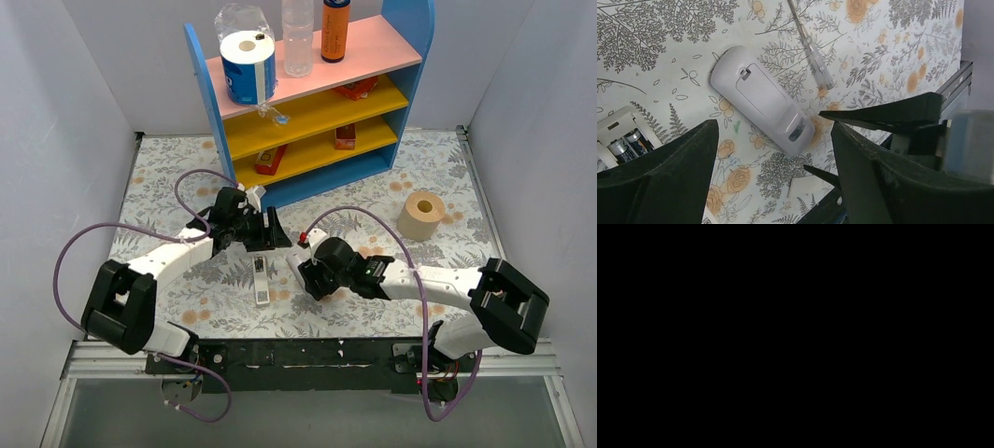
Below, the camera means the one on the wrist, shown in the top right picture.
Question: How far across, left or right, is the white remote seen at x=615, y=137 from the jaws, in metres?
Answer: The TCP must translate sideways to align with the white remote seen at x=615, y=137, by 0.106 metres to the left.

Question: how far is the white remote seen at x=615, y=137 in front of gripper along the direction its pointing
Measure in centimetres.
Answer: Only counting the approach direction, the white remote seen at x=615, y=137 is forward of the fingertip plane by 0.8 centimetres.

